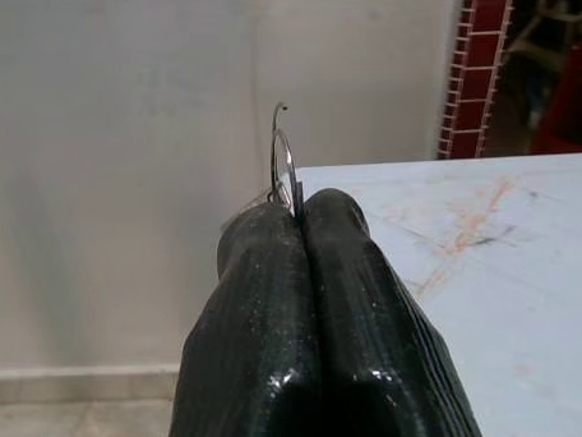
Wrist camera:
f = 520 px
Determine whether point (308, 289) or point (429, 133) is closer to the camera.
point (308, 289)
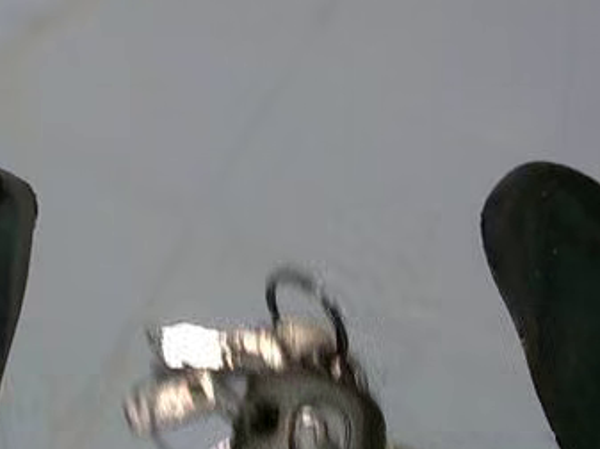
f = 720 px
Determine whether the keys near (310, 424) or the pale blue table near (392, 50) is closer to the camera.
keys
